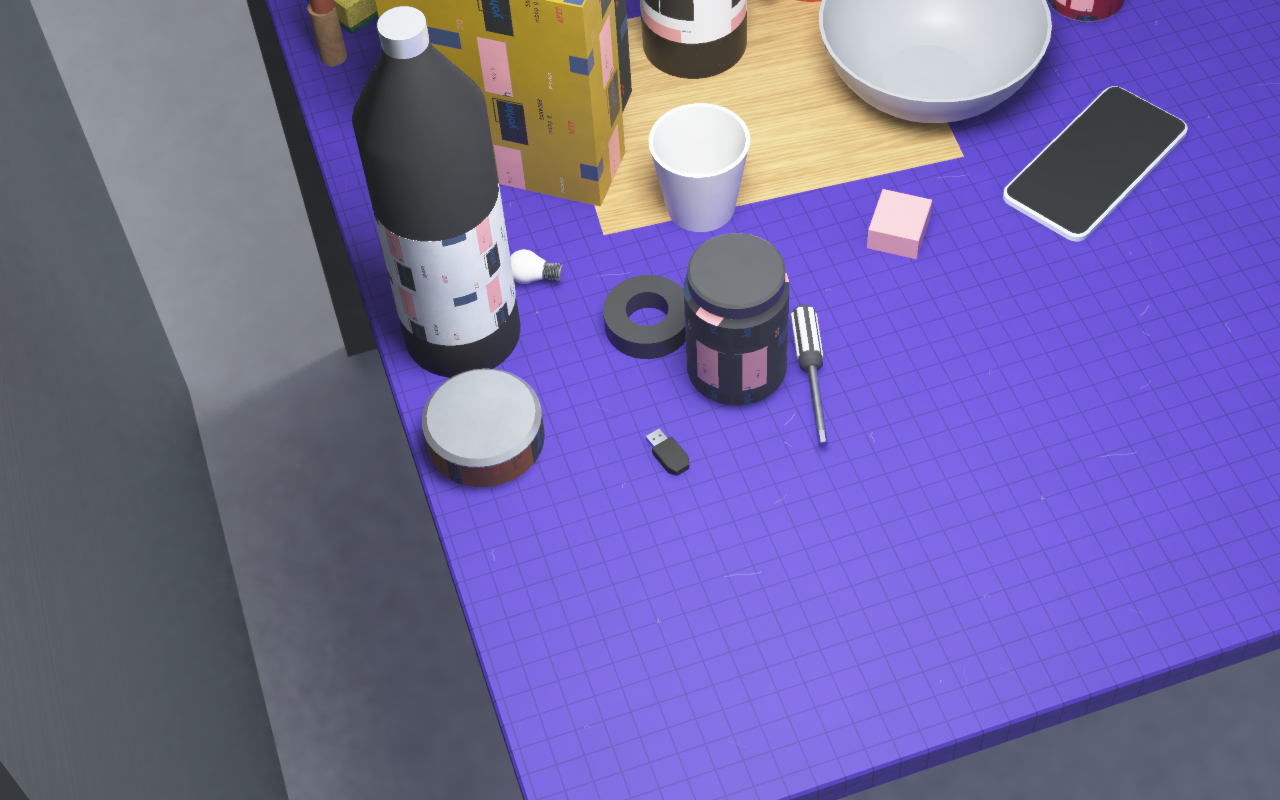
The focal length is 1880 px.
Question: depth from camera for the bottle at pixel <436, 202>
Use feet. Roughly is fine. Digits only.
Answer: 4

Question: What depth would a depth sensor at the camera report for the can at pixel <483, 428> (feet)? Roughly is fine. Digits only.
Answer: 4

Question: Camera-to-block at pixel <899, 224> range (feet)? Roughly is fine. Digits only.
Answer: 5

